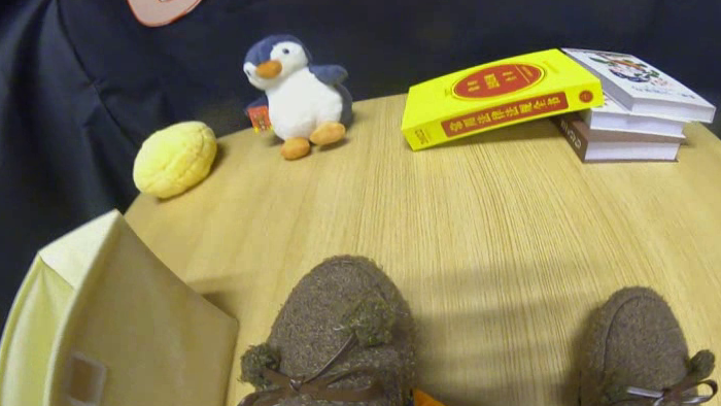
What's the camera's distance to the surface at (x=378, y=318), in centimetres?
Roughly 13.8 centimetres from the viewpoint.

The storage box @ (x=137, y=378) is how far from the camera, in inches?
6.2 inches, roughly.

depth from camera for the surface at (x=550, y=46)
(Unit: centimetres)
About 52.6 centimetres from the camera.

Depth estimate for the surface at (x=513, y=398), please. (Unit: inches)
Approximately 7.2 inches.

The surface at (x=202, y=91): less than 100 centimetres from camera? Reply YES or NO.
YES.

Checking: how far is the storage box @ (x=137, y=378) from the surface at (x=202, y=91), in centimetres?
Estimated: 86.0 centimetres.

